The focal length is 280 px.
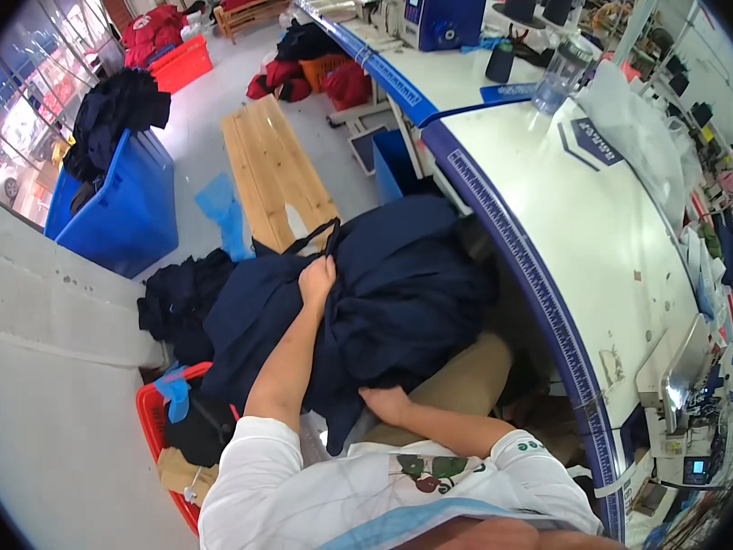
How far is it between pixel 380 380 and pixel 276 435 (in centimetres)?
24.2

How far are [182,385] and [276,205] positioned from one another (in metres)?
0.668

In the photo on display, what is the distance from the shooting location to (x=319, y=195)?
2.440 ft

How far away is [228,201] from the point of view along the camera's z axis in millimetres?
1281

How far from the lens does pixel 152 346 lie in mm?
926

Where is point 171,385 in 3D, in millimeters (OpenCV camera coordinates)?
(-669, 378, 736)

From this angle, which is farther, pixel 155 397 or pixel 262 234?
pixel 155 397

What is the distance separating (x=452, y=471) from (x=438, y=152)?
1.653ft

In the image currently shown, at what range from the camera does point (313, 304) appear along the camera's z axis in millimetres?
484

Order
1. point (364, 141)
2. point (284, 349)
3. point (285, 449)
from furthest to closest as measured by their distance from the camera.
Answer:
point (364, 141) → point (284, 349) → point (285, 449)

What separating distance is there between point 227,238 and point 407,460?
1274mm

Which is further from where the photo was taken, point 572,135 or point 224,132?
point 224,132

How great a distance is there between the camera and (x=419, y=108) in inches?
19.58

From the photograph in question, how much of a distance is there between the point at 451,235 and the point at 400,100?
327 millimetres

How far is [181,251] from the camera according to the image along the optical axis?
1.218m

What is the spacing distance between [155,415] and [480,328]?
1.163 meters

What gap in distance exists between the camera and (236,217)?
1.266m

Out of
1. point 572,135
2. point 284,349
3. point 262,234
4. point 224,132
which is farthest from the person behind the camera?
point 224,132

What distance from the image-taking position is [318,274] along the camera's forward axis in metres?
0.508

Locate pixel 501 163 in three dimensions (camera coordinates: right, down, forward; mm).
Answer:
(261, -215, 468)

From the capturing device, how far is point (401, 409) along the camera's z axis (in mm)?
450

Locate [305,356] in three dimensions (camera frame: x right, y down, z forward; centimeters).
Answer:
(-9.6, 12.8, 42.2)
